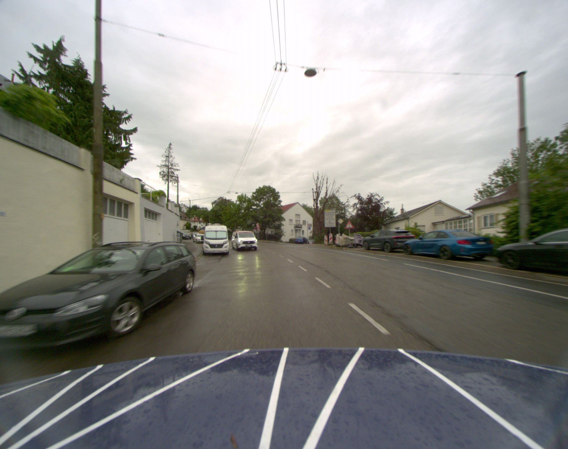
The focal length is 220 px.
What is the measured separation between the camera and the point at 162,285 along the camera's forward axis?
15.5 feet

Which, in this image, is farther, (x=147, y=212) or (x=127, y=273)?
(x=147, y=212)

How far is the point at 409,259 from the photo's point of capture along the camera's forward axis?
12.4 metres

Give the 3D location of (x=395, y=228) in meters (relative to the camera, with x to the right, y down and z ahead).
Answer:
(20.94, 0.76, 41.59)

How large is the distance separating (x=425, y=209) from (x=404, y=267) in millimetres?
30260

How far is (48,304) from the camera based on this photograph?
307cm

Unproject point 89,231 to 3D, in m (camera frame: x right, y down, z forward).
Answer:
(-6.98, 0.25, 8.11)

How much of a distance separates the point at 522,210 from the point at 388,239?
641cm

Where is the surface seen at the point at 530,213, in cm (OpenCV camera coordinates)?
(1090, -47, 973)

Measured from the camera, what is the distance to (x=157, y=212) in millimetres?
14247

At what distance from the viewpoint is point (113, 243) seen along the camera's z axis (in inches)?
394

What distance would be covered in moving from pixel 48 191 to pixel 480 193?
45482 mm

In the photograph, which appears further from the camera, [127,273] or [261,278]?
[261,278]

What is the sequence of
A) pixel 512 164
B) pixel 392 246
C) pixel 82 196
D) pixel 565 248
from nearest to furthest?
pixel 565 248 < pixel 82 196 < pixel 392 246 < pixel 512 164

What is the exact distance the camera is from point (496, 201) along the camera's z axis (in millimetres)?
22920

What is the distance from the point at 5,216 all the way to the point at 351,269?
1072 cm

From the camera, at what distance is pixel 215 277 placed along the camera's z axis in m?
9.15

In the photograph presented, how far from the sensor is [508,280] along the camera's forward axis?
6.85 meters

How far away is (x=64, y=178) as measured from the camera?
7234 millimetres

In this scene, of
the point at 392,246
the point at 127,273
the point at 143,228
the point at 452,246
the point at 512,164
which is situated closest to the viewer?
the point at 127,273

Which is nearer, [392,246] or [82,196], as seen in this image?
[82,196]

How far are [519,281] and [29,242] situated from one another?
14.0 meters

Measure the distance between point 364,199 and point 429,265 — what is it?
117ft
